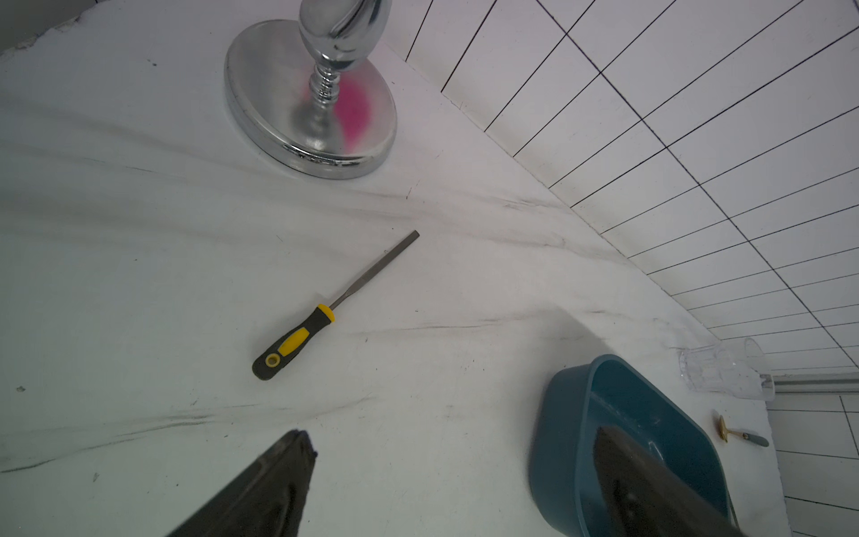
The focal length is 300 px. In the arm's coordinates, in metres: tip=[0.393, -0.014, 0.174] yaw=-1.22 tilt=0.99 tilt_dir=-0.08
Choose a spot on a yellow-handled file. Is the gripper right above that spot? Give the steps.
Yellow-handled file: at (325, 315)
Going straight down, the gripper lands at: (325, 418)
Offset right in the picture ≈ -0.013 m
Offset up in the picture ≈ 0.067 m
Picture right, in the arm's axes = (cos(yaw), sin(yaw)) = (cos(-1.22), sin(-1.22)) = (0.344, -0.939)
Picture up, in the arm's axes = (-sin(yaw), cos(yaw)) = (0.939, 0.344)
Move = offset right × picture right + offset up × picture up = -0.013 × (0.344, -0.939) + 0.067 × (0.939, 0.344) = (0.058, 0.035) m
Goal = tip + move = (0.393, -0.014) + (0.058, 0.035) = (0.451, 0.021) m
Length of the move = √(0.058² + 0.035²) = 0.068 m
Lined up (within 0.02 m)? 0.068 ≥ 0.02, so no
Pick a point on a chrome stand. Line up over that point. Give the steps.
Chrome stand: at (312, 97)
Going straight down, the gripper lands at: (325, 418)
Offset right in the picture ≈ -0.052 m
Offset up in the picture ≈ 0.248 m
Picture right, in the arm's axes = (cos(yaw), sin(yaw)) = (cos(-1.22), sin(-1.22)) = (0.344, -0.939)
Picture up, in the arm's axes = (-sin(yaw), cos(yaw)) = (0.939, 0.344)
Move = offset right × picture right + offset up × picture up = -0.052 × (0.344, -0.939) + 0.248 × (0.939, 0.344) = (0.215, 0.134) m
Goal = tip + move = (0.393, -0.014) + (0.215, 0.134) = (0.608, 0.120) m
Length of the move = √(0.215² + 0.134²) = 0.253 m
Lined up already (within 0.02 m)? 0.253 ≥ 0.02, so no
